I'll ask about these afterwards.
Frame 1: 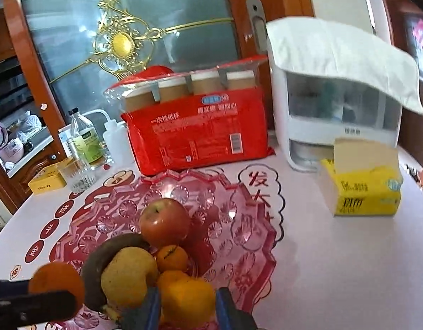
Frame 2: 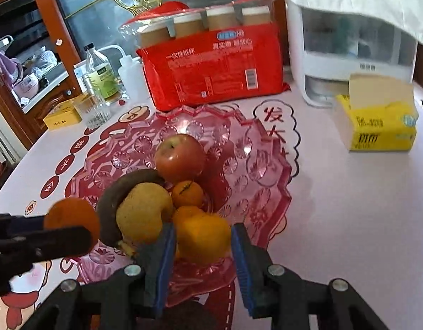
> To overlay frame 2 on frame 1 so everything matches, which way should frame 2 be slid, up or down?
Down.
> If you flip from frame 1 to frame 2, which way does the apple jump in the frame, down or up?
Up.
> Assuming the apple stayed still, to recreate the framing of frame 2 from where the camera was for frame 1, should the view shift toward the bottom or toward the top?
Toward the bottom.
